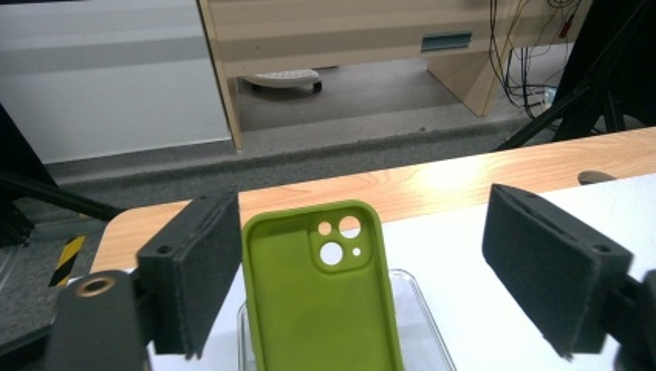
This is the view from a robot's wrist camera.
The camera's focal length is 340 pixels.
the case @ (322, 302) depth estimate	18 centimetres
distance from camera to the surface at (2, 178)	97 centimetres
the surface at (611, 78) distance from viewpoint	118 centimetres
which nearer the surface at (124, 136) or the surface at (529, 96)	the surface at (124, 136)
depth to the surface at (613, 19)	110 centimetres
camera-to-surface at (47, 280) distance	102 centimetres
the surface at (104, 275) depth estimate	6 centimetres
